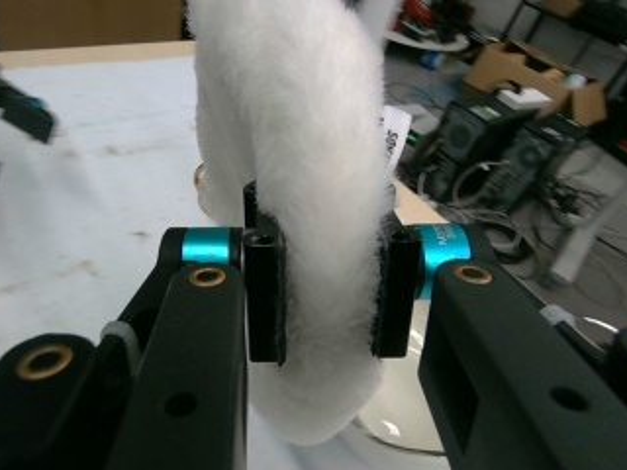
Could you estimate how far the spot at pixel (365, 420) is from the camera? Give it in metres. Just the number.
0.277

Estimate the distance from the camera to the spot at pixel (275, 277). Give it in metres. Just the number.
0.088

Compute the depth of the spot at pixel (500, 232) in camera coordinates. Give it in metres. Just the number.
1.645

